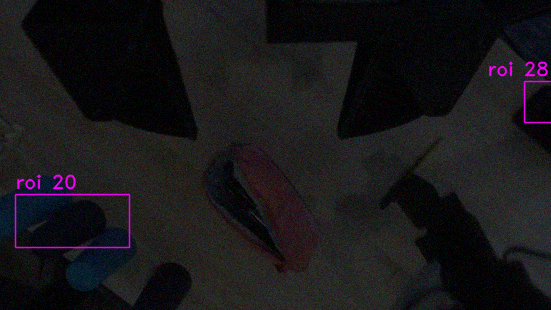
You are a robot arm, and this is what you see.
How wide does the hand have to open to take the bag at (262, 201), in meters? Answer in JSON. {"value_m": 0.119}
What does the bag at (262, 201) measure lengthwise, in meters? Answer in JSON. {"value_m": 0.225}
